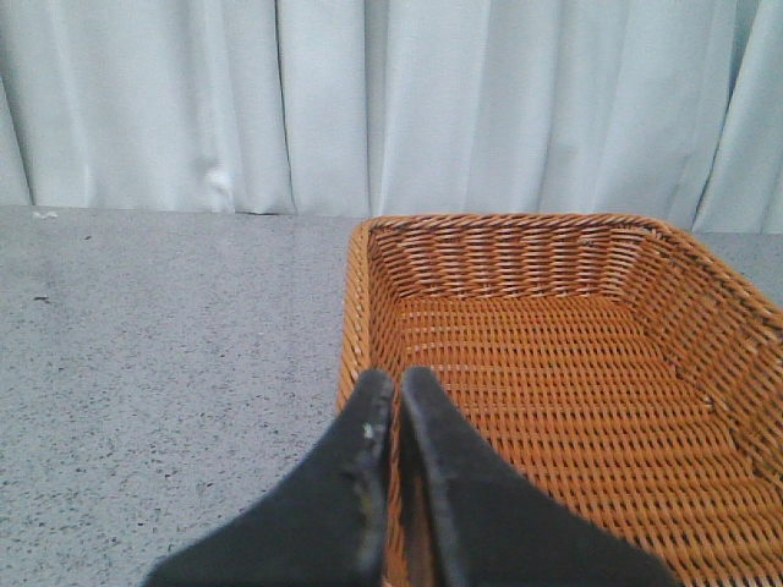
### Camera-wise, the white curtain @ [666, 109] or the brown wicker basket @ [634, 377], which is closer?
the brown wicker basket

